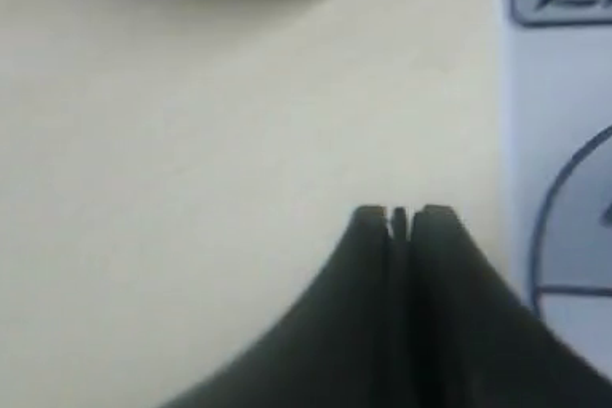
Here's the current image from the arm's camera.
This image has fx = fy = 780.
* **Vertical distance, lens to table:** 0.22 metres
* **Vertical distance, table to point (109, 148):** 0.00 metres
